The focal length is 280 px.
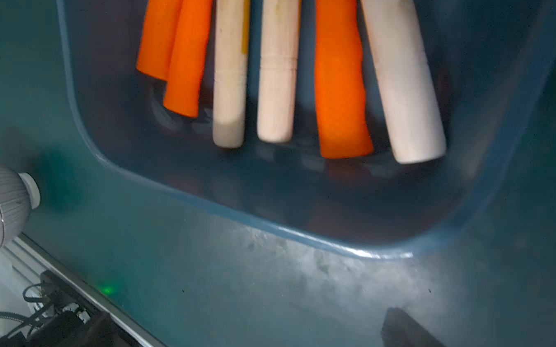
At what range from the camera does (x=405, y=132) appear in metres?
0.152

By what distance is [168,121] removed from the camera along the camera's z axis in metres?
0.224

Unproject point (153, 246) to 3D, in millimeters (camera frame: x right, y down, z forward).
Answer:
(-137, 74, 285)

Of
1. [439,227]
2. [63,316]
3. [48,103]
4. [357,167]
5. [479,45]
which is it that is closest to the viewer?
[439,227]

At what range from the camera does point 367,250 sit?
0.443 feet

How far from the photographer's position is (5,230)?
29.1 cm

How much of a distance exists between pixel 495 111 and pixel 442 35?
0.190 ft

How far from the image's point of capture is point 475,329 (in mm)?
200

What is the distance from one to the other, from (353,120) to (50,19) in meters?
0.320

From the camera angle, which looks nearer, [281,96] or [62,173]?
[281,96]

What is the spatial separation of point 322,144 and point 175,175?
98mm

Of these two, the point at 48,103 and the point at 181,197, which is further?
the point at 48,103

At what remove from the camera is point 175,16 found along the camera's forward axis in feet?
0.625

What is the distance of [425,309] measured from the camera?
0.207m

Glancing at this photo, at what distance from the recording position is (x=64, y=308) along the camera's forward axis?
35.5cm

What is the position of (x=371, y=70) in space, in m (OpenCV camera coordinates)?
(0.053, -0.057, 0.174)

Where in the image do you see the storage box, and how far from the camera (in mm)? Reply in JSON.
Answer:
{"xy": [268, 222], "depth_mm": 148}

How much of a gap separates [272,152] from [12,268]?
524mm
